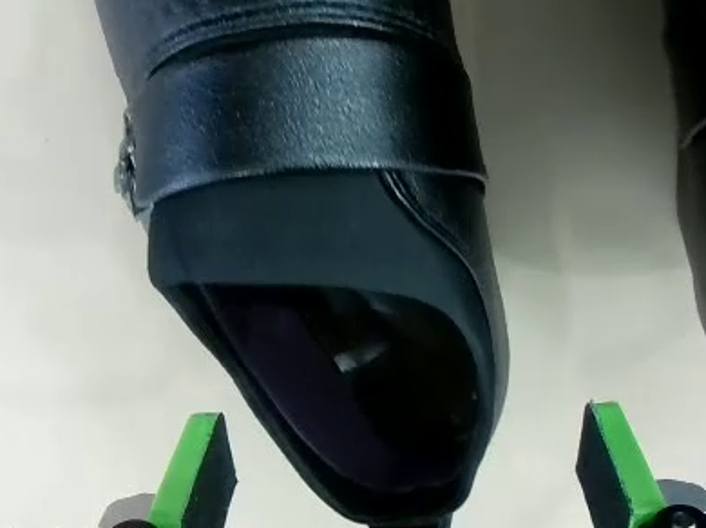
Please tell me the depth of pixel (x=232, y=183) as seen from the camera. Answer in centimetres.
10.8
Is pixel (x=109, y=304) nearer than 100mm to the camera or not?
No.
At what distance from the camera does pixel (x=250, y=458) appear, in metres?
0.340
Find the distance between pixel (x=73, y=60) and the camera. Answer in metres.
0.194
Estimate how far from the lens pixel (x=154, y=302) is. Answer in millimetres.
266
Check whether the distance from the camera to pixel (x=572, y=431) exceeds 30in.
No.
